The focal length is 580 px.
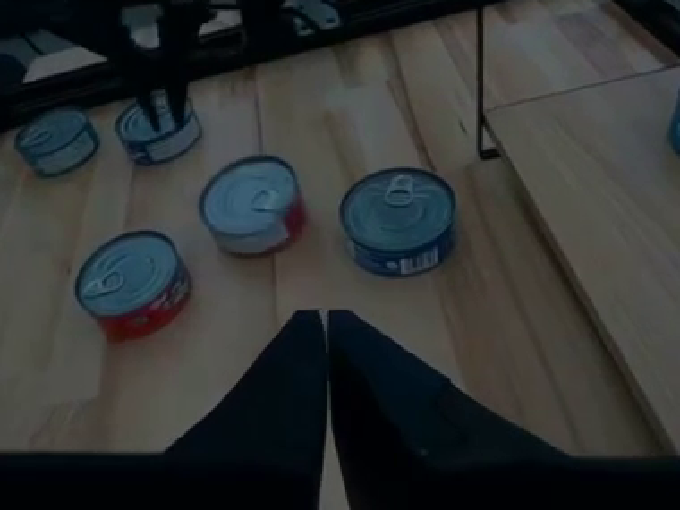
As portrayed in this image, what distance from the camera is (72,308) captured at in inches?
18.23

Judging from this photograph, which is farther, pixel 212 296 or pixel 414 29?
pixel 414 29

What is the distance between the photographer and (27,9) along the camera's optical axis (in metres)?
0.294

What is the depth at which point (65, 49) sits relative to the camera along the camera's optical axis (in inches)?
31.34

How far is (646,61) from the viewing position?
0.554 meters

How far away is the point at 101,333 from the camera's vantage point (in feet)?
1.447

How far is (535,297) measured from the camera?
1.331ft

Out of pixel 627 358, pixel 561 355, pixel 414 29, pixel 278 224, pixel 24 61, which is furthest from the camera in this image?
pixel 24 61

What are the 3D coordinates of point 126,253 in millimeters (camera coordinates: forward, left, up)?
(451, 173, 1)

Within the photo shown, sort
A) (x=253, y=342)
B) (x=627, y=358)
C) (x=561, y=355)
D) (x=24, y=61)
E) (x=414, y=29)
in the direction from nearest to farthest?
(x=627, y=358), (x=561, y=355), (x=253, y=342), (x=414, y=29), (x=24, y=61)

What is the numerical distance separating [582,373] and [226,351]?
0.229 meters

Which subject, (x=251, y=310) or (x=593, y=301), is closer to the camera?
(x=593, y=301)

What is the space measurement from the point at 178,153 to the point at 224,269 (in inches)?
6.88

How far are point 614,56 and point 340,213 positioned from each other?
0.324 m

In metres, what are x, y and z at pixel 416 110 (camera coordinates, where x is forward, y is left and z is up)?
(0.564, -0.071, 0.139)

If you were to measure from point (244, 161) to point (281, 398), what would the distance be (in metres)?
0.442

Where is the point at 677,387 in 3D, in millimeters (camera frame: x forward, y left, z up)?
(310, -165, -65)

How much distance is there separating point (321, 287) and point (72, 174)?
332 millimetres

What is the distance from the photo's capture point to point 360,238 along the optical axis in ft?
1.398

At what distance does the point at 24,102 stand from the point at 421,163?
516 mm

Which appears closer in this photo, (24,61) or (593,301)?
(593,301)

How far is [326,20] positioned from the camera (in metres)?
0.667

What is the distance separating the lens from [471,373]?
1.234ft
